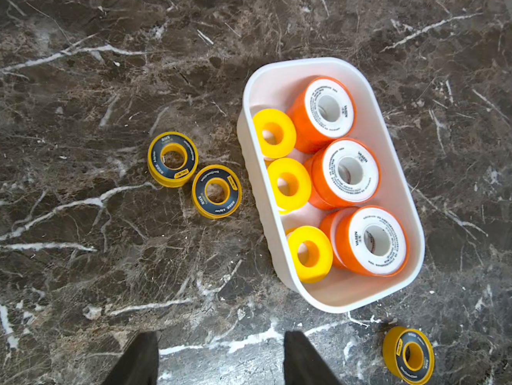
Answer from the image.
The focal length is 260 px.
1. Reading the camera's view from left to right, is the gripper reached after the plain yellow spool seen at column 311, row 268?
no
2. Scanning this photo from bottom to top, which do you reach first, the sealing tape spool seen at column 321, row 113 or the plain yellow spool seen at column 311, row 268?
the plain yellow spool
